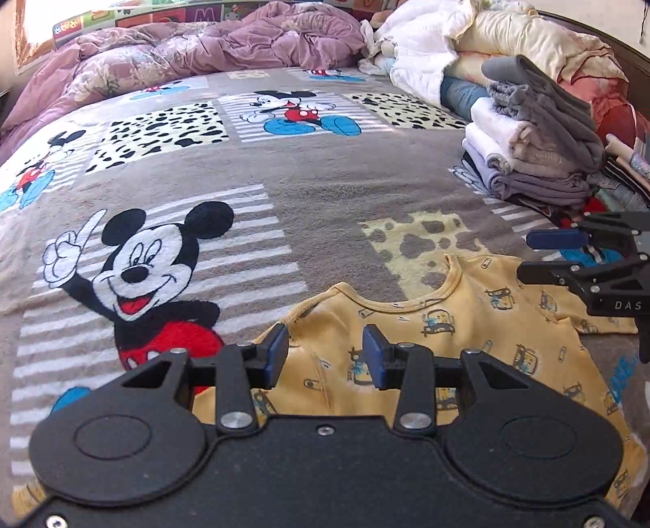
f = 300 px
How far is it from point (424, 29) over to the crumpled purple duvet at pixel (202, 49), in inches? Leave out the unit.
31.3
How far are the small yellow shirt at pixel (447, 325) and point (521, 235) from each other, in inches? Leave out the unit.
8.9
Who's farther from the camera here, the crumpled purple duvet at pixel (202, 49) or the small yellow shirt at pixel (447, 325)?
crumpled purple duvet
When you look at this picture and think about how far things are from the camera, which would you say is nearer, the Mickey Mouse blanket at pixel (325, 195) or point (424, 29)?
Mickey Mouse blanket at pixel (325, 195)
Would point (261, 288) be more than 19 inches from the camera in this shot? Return a boolean.
False
Of point (362, 264) and point (515, 98), which is a longer way from the camera?
point (515, 98)
